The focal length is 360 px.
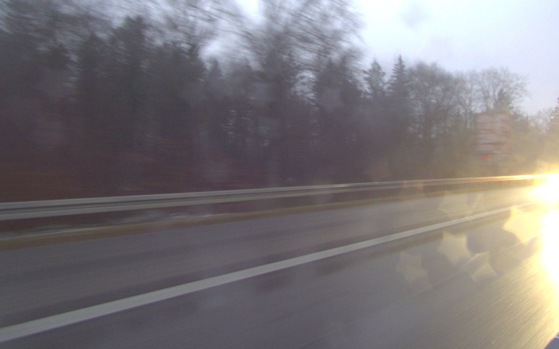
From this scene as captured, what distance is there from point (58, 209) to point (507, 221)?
420 inches

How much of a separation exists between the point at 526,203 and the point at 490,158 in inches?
637

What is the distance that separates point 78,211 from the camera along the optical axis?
7.26 metres

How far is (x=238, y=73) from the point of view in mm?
2251

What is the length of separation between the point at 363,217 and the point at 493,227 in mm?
3122

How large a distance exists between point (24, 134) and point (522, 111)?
88741 millimetres

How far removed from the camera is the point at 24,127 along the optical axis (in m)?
25.9

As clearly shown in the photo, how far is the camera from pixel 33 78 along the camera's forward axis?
26.3 meters

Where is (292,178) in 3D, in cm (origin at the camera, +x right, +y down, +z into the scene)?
(119, 31, 3188)

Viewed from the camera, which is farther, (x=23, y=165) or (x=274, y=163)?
(x=274, y=163)

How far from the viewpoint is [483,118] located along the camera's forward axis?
2831 centimetres

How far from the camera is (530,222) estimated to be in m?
9.34

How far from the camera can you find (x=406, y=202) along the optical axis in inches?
545

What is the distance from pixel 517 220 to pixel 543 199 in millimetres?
7814

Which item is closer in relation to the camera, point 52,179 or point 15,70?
point 52,179

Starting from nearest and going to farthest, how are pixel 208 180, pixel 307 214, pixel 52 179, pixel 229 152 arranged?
pixel 307 214
pixel 52 179
pixel 208 180
pixel 229 152

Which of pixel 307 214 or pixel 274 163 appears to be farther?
pixel 274 163

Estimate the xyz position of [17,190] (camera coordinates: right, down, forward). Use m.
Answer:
(-7.19, 0.42, 9.81)

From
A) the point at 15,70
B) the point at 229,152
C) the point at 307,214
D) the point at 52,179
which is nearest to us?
the point at 307,214

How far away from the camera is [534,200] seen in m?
14.8

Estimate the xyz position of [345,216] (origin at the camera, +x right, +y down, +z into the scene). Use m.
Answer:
(1.86, 1.13, 10.02)

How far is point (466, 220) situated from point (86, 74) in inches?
1221

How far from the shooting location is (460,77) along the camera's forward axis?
140ft
